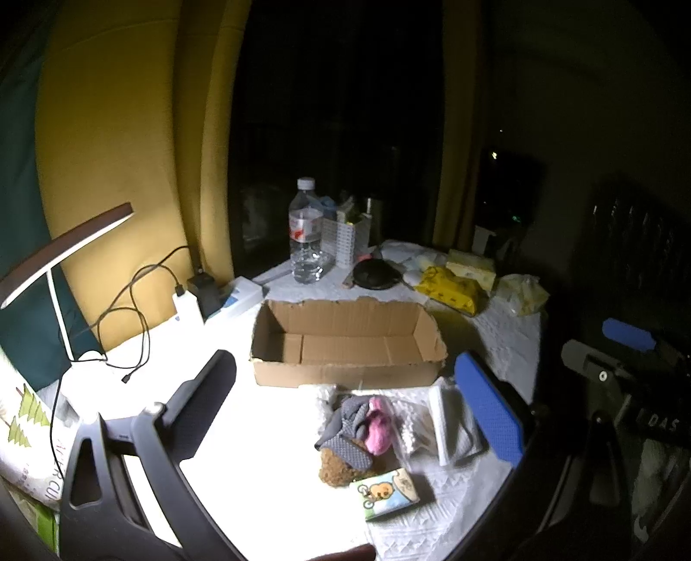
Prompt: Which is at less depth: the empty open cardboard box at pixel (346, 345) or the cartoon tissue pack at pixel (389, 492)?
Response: the cartoon tissue pack

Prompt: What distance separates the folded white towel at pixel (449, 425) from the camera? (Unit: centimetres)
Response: 25.9 cm

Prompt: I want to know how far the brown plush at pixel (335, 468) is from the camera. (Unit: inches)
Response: 9.0 in

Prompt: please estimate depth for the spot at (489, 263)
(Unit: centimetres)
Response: 56.3 cm

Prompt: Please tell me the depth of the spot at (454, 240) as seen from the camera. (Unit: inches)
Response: 40.0 in

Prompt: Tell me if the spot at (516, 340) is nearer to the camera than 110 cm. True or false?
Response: true

